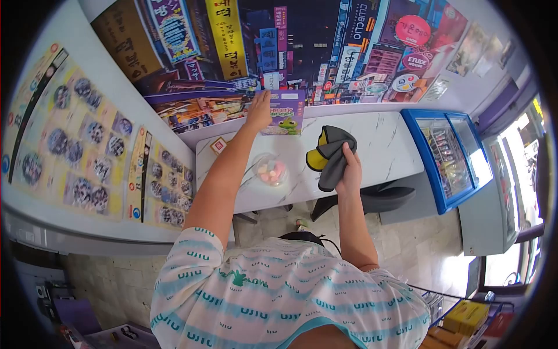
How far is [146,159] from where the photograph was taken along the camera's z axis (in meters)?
0.478

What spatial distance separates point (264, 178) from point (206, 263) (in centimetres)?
52.2

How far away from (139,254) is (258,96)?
63.7cm

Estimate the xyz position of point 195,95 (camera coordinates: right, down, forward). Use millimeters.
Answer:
(-309, -314, 575)

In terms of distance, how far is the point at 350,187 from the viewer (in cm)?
38.0

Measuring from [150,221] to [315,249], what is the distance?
0.497m

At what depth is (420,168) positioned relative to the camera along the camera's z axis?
2.513 ft

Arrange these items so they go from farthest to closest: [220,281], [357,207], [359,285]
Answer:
[357,207], [359,285], [220,281]

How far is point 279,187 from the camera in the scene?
2.464 feet

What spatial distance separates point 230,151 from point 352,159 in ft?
0.910

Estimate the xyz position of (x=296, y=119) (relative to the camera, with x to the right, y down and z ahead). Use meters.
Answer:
(0.081, -0.243, 0.712)

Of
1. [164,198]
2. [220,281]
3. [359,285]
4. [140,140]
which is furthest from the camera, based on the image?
[164,198]

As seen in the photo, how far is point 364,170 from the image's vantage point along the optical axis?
2.580 feet

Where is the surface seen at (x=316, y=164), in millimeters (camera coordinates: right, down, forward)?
(105, -38, 477)

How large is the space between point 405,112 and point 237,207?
1.148 meters

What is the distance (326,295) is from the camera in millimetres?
188

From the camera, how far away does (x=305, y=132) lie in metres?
0.845

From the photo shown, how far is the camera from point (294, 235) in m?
0.605

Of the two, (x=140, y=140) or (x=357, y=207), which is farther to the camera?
(x=140, y=140)

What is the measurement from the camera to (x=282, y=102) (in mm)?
620

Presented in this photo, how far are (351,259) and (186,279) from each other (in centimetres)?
36.5
